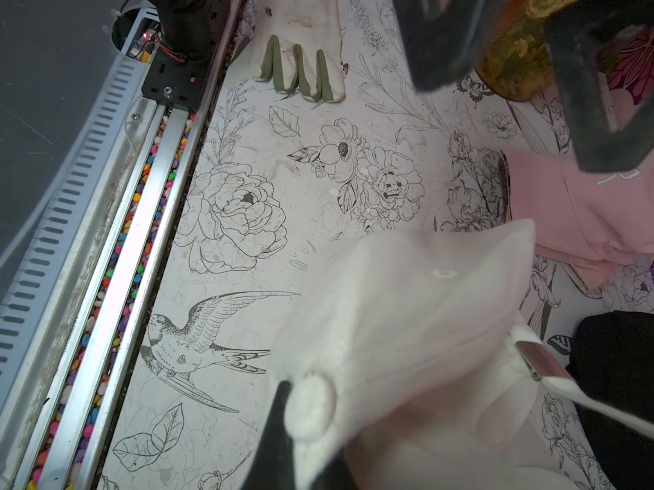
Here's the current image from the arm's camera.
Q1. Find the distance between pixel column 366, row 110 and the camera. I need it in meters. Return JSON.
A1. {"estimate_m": 0.428}

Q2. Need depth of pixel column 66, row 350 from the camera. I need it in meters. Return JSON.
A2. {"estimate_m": 0.246}

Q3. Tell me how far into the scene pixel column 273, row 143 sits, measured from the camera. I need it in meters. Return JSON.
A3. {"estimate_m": 0.370}

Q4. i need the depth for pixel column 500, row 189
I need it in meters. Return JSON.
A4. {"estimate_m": 0.457}

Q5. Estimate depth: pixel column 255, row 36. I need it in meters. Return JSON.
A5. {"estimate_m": 0.400}

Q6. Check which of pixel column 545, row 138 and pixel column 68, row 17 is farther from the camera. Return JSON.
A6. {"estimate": "pixel column 545, row 138"}

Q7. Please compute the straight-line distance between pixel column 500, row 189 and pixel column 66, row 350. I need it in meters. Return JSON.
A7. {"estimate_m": 0.591}

